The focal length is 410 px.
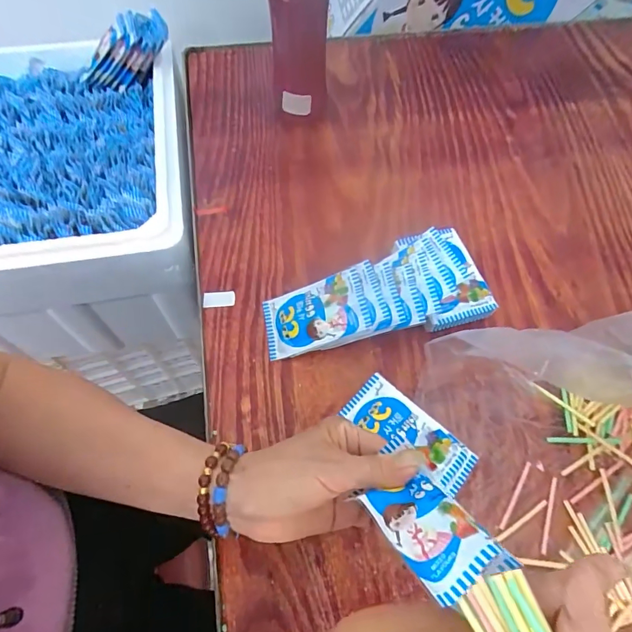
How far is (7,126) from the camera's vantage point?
56.0cm

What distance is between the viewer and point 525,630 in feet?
0.58

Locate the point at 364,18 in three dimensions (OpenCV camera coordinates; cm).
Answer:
(7.7, -47.1, 65.2)

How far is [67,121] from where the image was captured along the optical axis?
0.58 m

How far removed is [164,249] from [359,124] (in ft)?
1.01

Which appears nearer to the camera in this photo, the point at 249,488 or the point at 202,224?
the point at 249,488

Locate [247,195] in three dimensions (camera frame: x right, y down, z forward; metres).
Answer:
(-0.082, -0.144, 0.495)

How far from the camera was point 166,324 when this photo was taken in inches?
22.49

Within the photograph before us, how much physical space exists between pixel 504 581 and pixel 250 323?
0.30 meters

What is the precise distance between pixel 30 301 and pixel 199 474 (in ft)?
1.14

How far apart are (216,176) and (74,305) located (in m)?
0.23

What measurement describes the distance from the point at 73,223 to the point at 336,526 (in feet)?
1.37

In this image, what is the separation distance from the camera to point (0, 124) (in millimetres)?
563

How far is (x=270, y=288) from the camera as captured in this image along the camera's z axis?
1.430 feet

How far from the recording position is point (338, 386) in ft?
1.26

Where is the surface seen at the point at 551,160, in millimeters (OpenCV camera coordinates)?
(307, -202, 539)

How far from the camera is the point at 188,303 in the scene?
1.764 ft

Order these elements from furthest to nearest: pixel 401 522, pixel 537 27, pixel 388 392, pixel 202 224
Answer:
pixel 537 27
pixel 202 224
pixel 388 392
pixel 401 522

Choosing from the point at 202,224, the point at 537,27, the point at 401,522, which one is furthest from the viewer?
the point at 537,27

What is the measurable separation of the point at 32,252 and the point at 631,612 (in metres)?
0.61

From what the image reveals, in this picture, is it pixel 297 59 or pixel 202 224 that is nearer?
pixel 202 224

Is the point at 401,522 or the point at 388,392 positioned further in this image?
the point at 388,392

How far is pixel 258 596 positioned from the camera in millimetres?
310
